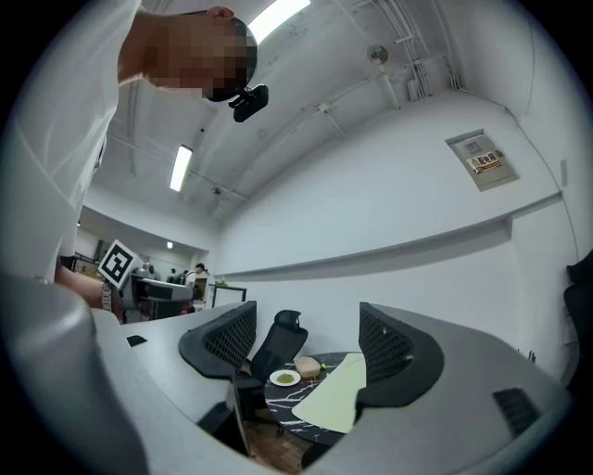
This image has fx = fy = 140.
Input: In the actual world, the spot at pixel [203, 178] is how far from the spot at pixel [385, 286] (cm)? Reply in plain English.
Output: About 338 cm.
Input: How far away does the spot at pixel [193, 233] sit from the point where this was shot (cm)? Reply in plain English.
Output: I'd say 315 cm.
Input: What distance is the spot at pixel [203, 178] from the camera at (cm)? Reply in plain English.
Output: The spot at pixel [203, 178] sits about 238 cm away.
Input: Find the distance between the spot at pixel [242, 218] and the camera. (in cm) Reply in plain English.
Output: Approximately 288 cm.
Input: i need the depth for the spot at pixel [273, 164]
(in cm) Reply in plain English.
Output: Maybe 213 cm.
